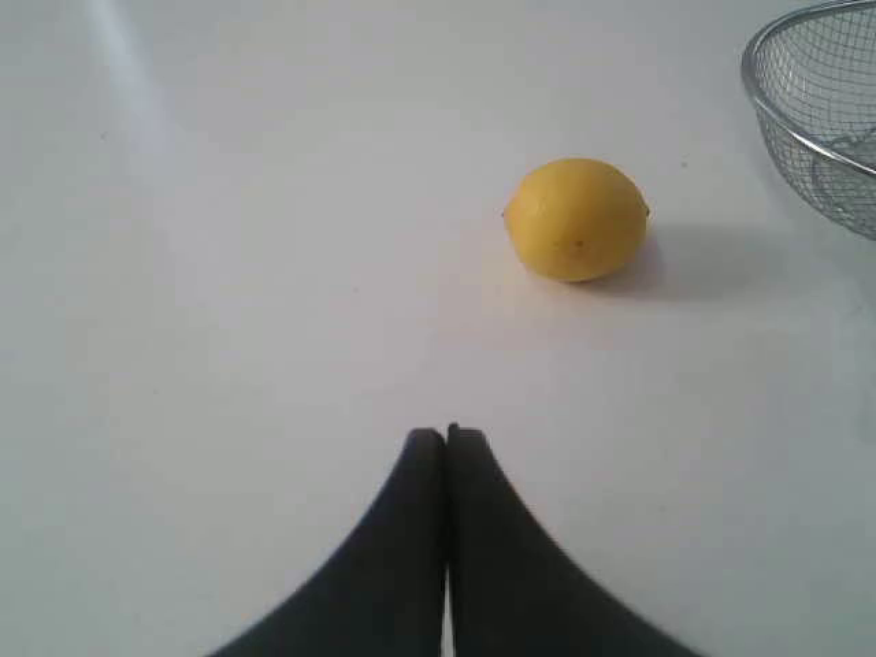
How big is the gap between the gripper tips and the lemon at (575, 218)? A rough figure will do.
~18 cm.

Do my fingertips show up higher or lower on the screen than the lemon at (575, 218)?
Lower.

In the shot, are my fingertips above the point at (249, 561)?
Yes.

